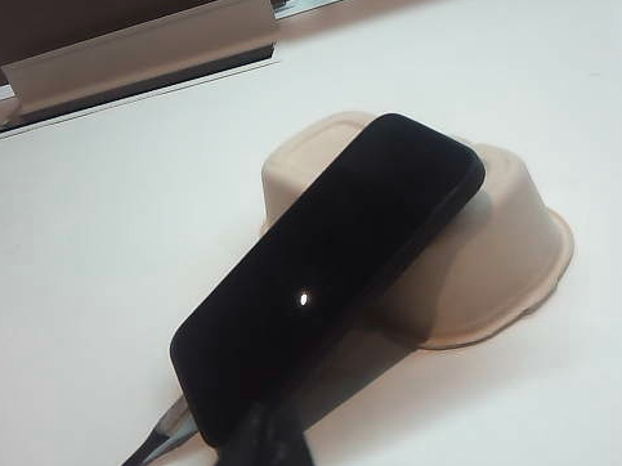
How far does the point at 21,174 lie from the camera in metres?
0.593

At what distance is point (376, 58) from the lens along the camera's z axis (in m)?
0.561

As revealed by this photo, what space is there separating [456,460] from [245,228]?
0.705 feet

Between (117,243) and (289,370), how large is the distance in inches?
9.16

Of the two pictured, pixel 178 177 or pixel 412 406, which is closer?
pixel 412 406

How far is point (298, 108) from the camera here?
524 mm

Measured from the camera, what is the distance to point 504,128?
0.397m

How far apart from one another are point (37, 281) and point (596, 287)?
0.357m

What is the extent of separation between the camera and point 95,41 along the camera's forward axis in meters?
0.732

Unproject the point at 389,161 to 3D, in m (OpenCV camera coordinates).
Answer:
(0.036, -0.033, 0.266)

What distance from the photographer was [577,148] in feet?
1.158

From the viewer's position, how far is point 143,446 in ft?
0.901

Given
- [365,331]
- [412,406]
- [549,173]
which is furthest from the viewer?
[549,173]

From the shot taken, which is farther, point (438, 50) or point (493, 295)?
point (438, 50)

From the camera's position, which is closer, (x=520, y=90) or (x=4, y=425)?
(x=4, y=425)

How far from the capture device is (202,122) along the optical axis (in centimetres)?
56.1

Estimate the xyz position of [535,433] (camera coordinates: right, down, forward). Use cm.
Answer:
(8.5, 7.6, 22.5)

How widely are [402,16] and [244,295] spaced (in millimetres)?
475

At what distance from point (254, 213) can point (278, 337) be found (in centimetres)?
17.0

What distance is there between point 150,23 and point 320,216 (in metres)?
0.553

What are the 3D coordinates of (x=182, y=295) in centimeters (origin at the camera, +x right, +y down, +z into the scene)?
(-7.8, 3.8, 36.0)

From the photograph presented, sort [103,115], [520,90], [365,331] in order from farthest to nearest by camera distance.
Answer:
[103,115] → [520,90] → [365,331]

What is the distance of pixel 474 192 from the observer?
0.244m
